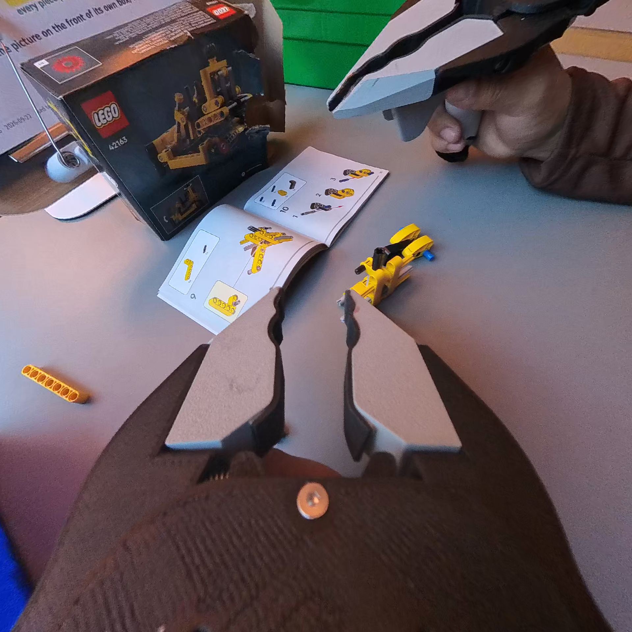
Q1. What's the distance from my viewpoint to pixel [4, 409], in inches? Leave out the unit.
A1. 7.4

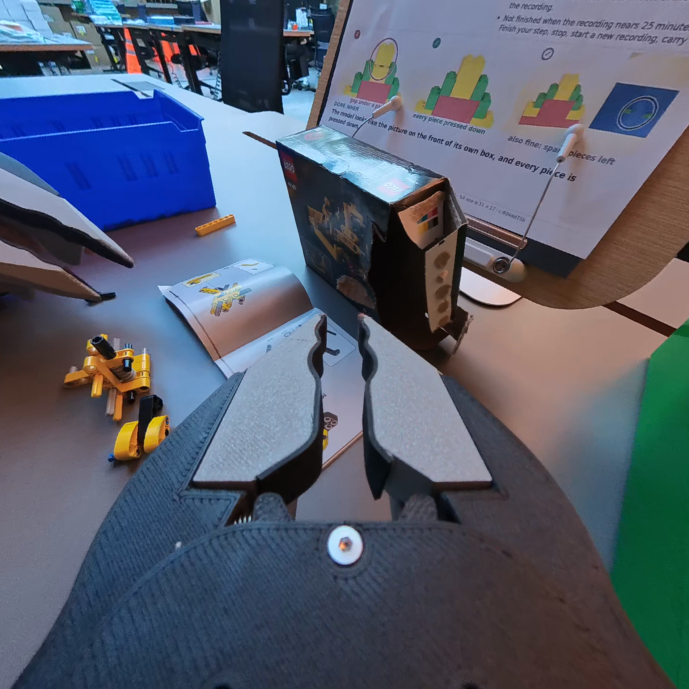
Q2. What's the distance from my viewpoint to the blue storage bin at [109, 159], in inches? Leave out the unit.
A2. 12.4

